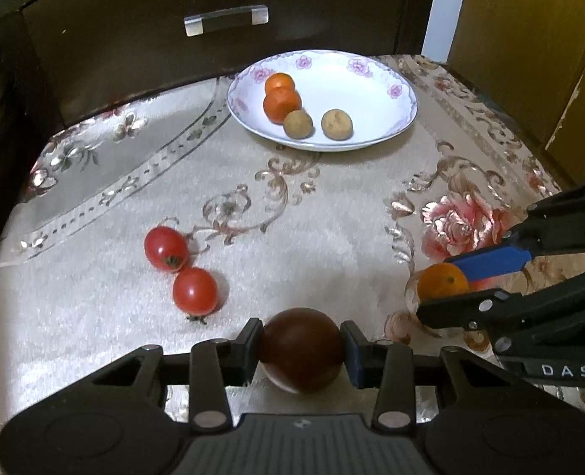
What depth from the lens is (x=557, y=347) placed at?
76mm

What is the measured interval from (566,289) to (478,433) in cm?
7.4

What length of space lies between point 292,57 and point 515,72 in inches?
26.26

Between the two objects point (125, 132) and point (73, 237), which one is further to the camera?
point (125, 132)

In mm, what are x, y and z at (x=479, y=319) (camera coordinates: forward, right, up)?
(117, 83, -36)

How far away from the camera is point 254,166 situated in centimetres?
26.0

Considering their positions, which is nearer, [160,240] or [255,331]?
[255,331]

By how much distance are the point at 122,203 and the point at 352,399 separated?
230 millimetres

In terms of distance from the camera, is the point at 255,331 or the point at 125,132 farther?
the point at 125,132

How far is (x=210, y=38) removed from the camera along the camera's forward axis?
0.290m

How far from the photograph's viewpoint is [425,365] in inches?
3.37

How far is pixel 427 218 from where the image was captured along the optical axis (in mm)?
225

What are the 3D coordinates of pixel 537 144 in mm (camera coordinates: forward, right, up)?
(580, 611, 244)

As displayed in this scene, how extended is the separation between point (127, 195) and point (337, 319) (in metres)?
0.200

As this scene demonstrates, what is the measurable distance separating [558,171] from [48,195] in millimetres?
941

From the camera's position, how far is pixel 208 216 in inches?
9.06

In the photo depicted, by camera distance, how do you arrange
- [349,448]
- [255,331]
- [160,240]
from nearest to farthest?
[349,448] → [255,331] → [160,240]

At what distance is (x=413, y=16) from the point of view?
317 millimetres

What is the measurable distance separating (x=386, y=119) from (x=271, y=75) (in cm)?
13.7

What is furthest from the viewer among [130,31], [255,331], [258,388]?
[130,31]

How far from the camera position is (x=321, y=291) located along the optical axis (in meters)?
0.195

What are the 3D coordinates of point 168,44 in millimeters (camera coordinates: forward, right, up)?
(279, -138, 215)

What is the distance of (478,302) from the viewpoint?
12.2 centimetres
